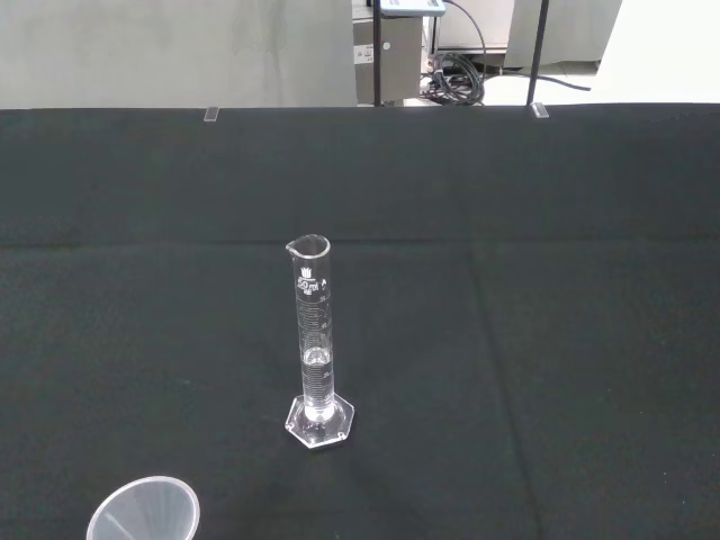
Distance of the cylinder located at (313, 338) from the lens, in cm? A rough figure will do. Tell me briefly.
From where the picture was taken, the cylinder located at (313, 338) is about 53cm away.
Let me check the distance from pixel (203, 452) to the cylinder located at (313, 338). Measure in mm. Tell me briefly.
The direct distance between pixel (203, 452) and the cylinder located at (313, 338) works out to 150mm.
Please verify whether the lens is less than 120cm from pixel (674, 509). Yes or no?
Yes
